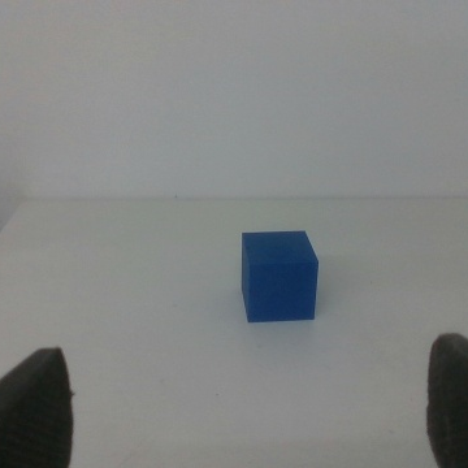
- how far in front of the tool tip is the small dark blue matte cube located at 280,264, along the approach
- About 10.8 inches
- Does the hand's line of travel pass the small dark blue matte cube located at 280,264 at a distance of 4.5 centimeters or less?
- No
